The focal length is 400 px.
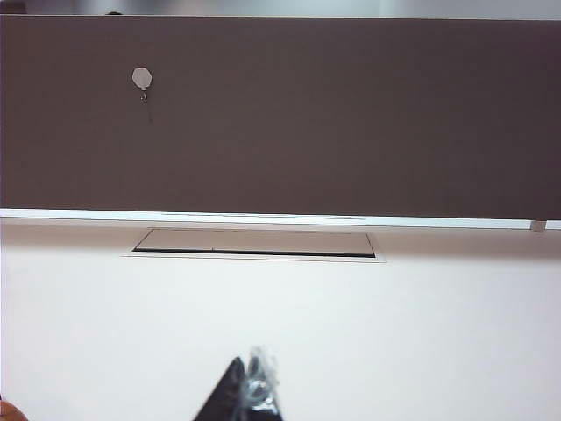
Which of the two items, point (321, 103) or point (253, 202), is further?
point (253, 202)

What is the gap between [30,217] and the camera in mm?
749

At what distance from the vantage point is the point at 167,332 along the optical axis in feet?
1.387

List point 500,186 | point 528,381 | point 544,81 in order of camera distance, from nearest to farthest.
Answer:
point 528,381, point 544,81, point 500,186

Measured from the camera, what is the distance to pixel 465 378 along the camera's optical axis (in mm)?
365

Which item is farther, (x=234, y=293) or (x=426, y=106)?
(x=426, y=106)

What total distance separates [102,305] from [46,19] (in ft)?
1.510

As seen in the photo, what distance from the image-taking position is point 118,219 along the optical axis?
29.30 inches

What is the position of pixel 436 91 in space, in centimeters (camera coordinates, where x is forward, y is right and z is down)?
(64.1, 24.1, -18.8)

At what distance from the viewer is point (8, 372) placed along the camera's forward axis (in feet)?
1.192

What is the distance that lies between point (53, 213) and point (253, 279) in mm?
455

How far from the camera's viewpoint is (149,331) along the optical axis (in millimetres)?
426

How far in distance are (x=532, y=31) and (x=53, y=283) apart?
0.774 metres

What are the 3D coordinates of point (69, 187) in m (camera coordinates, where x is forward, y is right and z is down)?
(0.714, -0.384, -0.039)

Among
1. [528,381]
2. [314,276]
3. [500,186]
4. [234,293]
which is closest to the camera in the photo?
[528,381]

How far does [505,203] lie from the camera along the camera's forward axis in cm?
70.4

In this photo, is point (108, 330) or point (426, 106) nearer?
point (108, 330)

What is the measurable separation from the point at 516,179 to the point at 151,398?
653mm

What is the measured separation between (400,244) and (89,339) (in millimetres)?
464

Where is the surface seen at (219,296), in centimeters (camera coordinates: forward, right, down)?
(49.4, -8.2, 10.8)

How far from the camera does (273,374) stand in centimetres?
36.7

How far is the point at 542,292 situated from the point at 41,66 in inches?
31.75

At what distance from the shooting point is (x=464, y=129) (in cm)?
66.1
